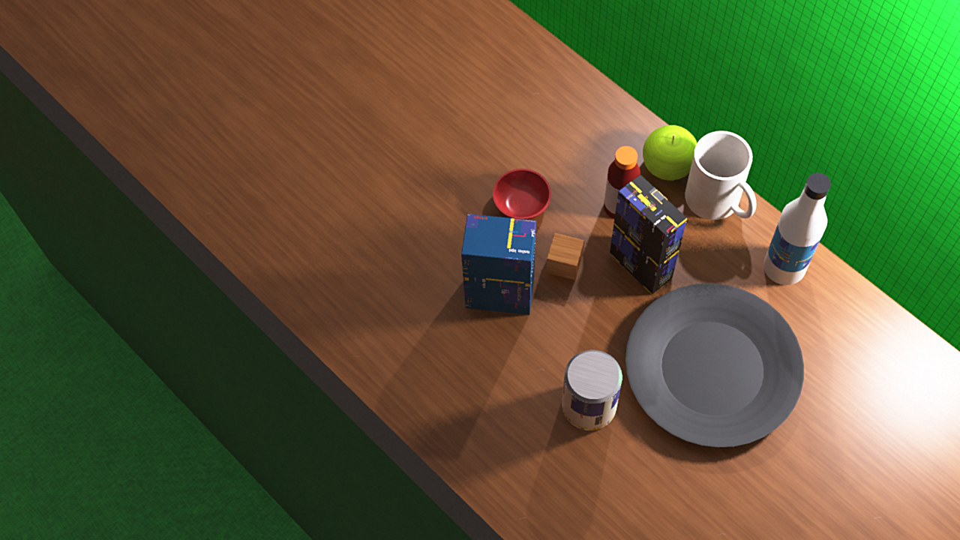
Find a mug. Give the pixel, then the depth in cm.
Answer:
[720, 163], 186.7 cm

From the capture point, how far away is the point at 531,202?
6.172 ft

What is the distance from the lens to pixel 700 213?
1860 millimetres

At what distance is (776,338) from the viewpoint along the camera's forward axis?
1762 mm

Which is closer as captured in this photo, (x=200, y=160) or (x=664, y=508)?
(x=664, y=508)

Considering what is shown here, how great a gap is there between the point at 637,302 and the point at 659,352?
0.083 meters

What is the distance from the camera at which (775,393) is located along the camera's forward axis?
172.8 centimetres

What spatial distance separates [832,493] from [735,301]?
29.2 centimetres

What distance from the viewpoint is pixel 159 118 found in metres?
1.969

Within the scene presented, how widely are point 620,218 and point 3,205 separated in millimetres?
1665

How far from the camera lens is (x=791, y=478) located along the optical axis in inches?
66.35

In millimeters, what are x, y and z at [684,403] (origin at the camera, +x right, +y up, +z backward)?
(277, -180, -1733)

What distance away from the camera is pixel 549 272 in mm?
1828

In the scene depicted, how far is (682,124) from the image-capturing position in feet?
8.345

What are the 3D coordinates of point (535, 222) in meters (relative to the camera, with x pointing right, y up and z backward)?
(0.073, 0.063, -1.681)

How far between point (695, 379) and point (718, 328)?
0.278 ft

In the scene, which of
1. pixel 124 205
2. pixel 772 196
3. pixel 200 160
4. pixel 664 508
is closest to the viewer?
pixel 124 205

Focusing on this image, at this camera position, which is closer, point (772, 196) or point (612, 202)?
point (612, 202)

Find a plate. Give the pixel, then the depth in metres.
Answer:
(715,364), 1.757 metres
